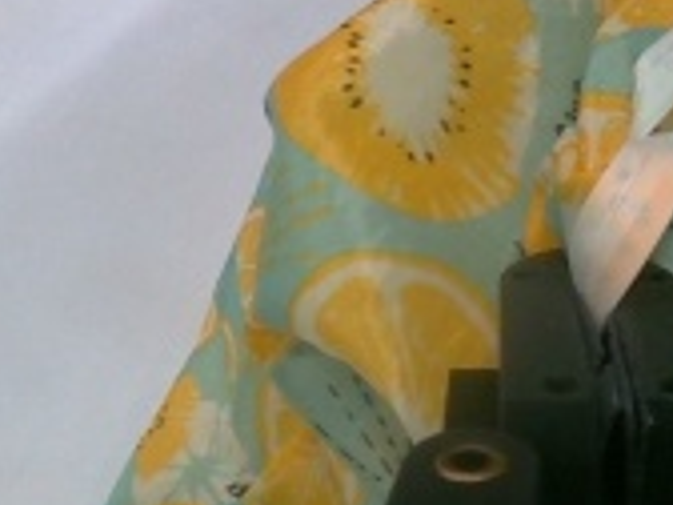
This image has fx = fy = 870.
Operator: Is the gap between the camera and pixel column 118, row 222 smaller than 550 millimeters? Write 1 for yes and 0 for no.
Robot: 1
Operator: Kindly provide the distance between pixel column 118, row 222 and the tote at column 638, row 198. Use millimetres. Number only.
Robot: 221
Operator: depth of the tote at column 638, row 198
Use millimetres. Number only.
Robot: 100
Operator: Compute the depth of pixel column 462, row 82 in camera coordinates. Use millimetres. Number only.
Robot: 125
Operator: How far is pixel column 82, row 178 from where the picture was taken (millimetres)? Number only.
Robot: 302
Operator: Is it pixel column 658, row 362 or pixel column 422, row 122 that's closer to the camera?
Robot: pixel column 658, row 362
Operator: Pixel column 458, row 118 and pixel column 190, row 318: which of them is farther from the lens?
Robot: pixel column 190, row 318
Operator: Checking: how far is pixel column 462, row 82 from pixel column 82, row 178 (millimetres)? Number only.
Robot: 202
